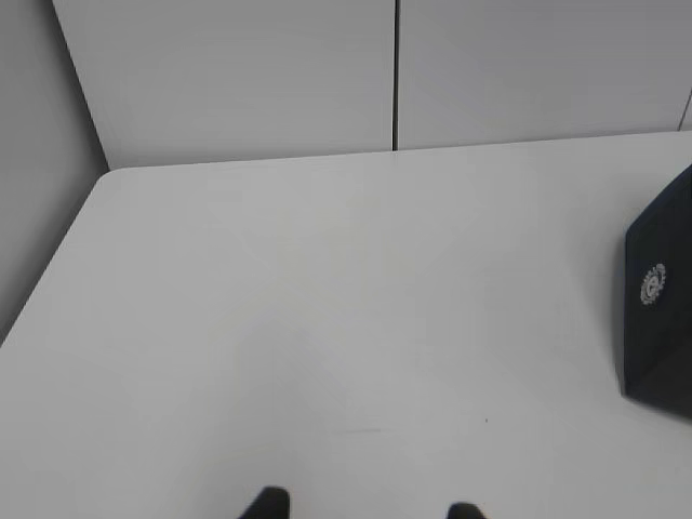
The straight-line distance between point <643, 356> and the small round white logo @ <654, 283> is 6 centimetres.
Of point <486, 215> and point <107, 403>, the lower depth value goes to point <107, 403>.
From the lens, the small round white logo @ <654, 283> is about 41 centimetres away.
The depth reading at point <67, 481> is 37 centimetres.
